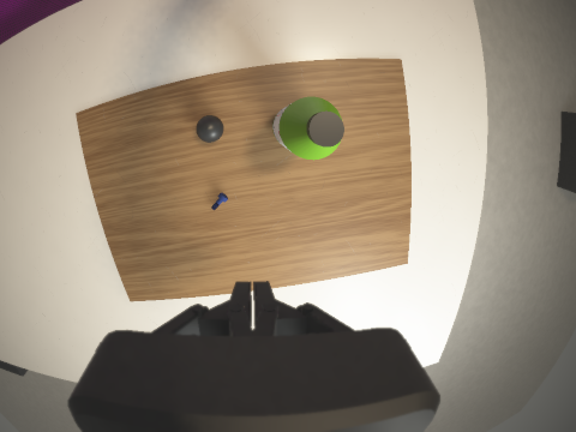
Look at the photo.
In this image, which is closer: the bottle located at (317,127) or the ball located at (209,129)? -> The bottle.
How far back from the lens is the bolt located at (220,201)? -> 41.1 centimeters.
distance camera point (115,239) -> 42.2 centimeters.
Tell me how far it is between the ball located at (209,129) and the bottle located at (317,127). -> 18.9 centimeters.
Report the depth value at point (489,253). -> 148.0 centimeters.
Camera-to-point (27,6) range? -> 29.0 centimeters.
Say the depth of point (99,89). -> 34.0 centimeters.
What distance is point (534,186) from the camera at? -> 137.8 centimeters.
